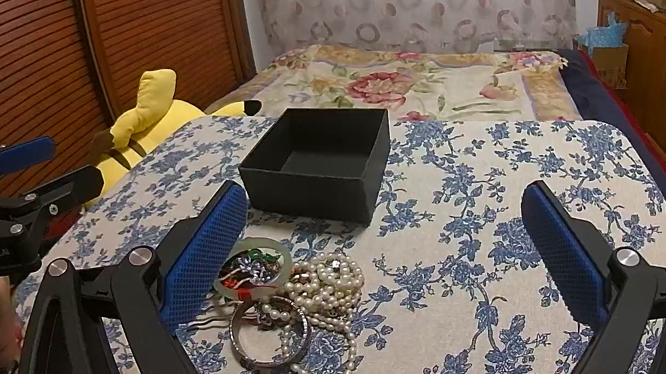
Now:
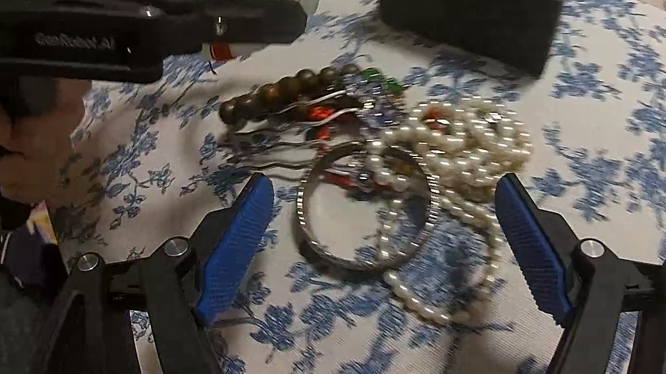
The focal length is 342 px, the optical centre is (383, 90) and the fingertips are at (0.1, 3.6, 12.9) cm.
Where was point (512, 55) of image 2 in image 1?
[346, 216]
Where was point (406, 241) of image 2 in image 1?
[297, 346]
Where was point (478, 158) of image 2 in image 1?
[328, 292]
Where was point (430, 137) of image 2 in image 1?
[296, 288]
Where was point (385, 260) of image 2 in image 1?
[287, 358]
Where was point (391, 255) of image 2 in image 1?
[290, 355]
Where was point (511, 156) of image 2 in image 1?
[349, 286]
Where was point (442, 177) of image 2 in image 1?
[309, 308]
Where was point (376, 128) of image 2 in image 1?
[263, 288]
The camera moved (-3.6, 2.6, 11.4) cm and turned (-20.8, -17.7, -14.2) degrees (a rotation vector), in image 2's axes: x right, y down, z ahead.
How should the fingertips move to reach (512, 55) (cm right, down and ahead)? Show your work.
In image 1: (346, 216)
Lens distortion: too large to triangulate
Depth ≈ 20.9 cm
Right of the camera ≈ 8.3 cm
Down from the camera ≈ -2.3 cm
Offset = (right, down, depth) − fingertips = (8.3, -2.3, 20.9) − (0.1, 3.6, 12.9) = (8.2, -5.9, 8.0) cm
Would the fingertips close on that exact spot? no
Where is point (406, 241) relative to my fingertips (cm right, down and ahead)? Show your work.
In image 1: (297, 346)
Lens distortion: too large to triangulate
Depth ≈ 13.8 cm
Right of the camera ≈ 1.0 cm
Down from the camera ≈ 6.6 cm
Offset = (right, down, depth) − fingertips = (1.0, 6.6, 13.8) − (0.1, 3.6, 12.9) = (0.9, 3.0, 0.9) cm
Would the fingertips close on that exact spot? no
